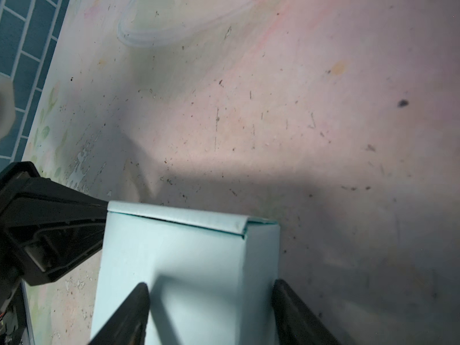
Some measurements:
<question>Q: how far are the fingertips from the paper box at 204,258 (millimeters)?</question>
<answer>roughly 26mm</answer>
